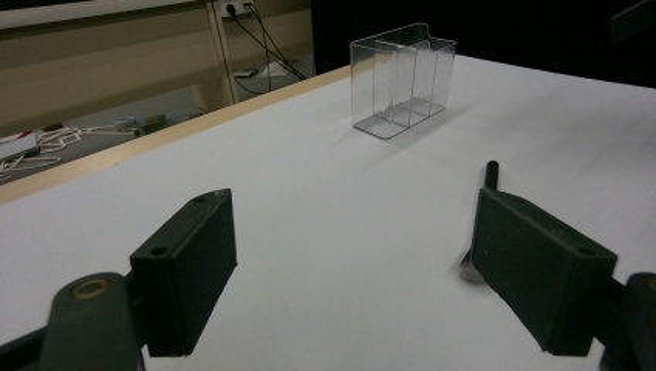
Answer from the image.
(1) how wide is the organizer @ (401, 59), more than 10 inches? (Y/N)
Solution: N
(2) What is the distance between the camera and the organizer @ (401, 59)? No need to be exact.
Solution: 14 inches
